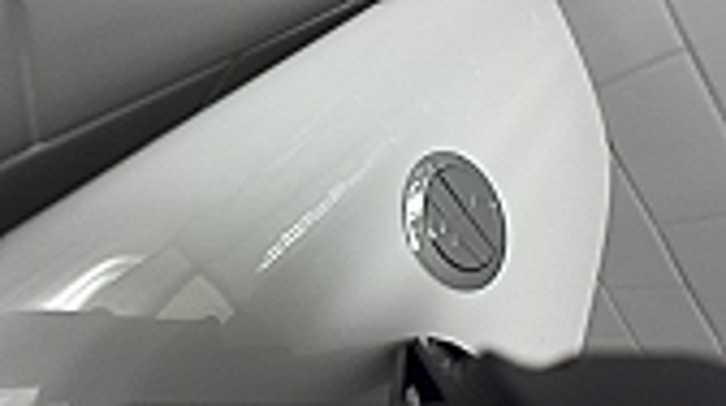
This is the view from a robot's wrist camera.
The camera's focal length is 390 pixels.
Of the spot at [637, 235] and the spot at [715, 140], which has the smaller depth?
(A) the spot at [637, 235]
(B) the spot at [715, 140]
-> (B) the spot at [715, 140]
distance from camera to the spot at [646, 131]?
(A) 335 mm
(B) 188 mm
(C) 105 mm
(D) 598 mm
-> (A) 335 mm
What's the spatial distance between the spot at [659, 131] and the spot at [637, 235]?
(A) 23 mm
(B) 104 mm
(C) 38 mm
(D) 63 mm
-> (B) 104 mm
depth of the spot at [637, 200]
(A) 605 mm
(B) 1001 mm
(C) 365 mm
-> (C) 365 mm
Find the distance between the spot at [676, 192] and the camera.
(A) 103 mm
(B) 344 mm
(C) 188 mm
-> (B) 344 mm
